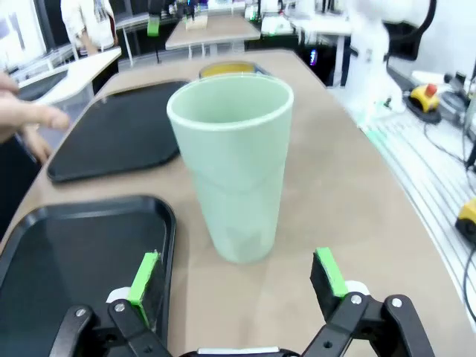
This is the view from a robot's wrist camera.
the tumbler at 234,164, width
~7.2 cm.
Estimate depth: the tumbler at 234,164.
~16.6 cm.
